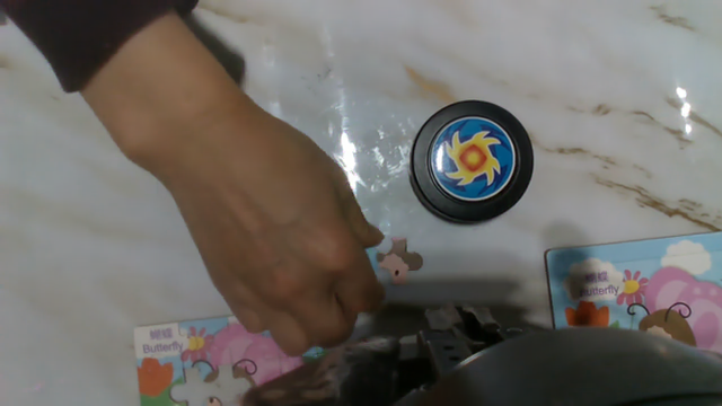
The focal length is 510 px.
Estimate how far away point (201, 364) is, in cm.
32.7
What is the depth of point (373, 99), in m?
0.33
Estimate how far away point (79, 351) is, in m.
0.33
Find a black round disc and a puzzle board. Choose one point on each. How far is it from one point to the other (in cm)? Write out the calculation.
Black round disc: at (472, 153), depth ≈ 30.5 cm
Puzzle board: at (637, 285), depth ≈ 33.0 cm
Gap in the image plane ≈ 13.8 cm
Depth gap = 33.0 - 30.5 = 2.5 cm
Total distance = √(gap in the image plane² + depth gap²) = √(13.8² + 2.5²) = 14.0 cm
